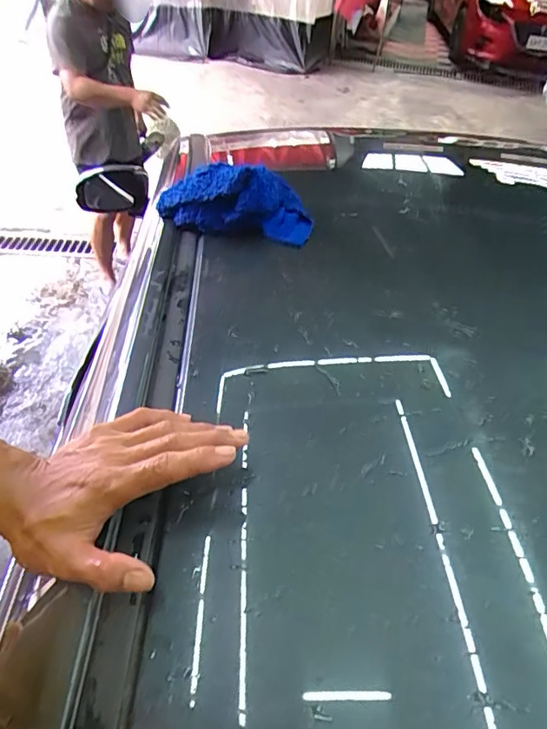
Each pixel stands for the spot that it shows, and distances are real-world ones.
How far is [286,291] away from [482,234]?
3.786 feet

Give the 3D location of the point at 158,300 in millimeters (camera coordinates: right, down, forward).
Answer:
(-124, -69, 549)

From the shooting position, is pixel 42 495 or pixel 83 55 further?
pixel 83 55

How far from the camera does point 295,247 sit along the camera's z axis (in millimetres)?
627

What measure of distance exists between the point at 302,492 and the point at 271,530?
0.039 m

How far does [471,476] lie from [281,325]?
0.229 metres

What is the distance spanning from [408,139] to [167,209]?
0.789 meters

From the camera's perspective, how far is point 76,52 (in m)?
2.224

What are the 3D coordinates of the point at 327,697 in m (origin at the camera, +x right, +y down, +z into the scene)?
(0.031, 0.192, 0.293)

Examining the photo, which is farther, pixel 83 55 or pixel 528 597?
pixel 83 55

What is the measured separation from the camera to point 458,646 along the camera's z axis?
306 millimetres

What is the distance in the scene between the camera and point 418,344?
498mm

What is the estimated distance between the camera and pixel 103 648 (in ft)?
1.037

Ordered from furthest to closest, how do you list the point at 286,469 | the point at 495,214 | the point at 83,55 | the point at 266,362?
the point at 83,55 > the point at 495,214 > the point at 266,362 > the point at 286,469

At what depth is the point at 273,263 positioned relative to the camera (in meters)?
0.597

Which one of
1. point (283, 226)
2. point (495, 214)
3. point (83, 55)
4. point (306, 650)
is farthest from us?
point (83, 55)

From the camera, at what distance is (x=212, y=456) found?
1.107ft

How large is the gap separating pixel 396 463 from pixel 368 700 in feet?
0.528

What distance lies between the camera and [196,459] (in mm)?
334

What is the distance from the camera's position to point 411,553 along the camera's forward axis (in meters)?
0.346

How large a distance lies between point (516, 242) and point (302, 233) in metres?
1.108

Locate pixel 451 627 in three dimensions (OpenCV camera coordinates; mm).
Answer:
(109, 162, 313)
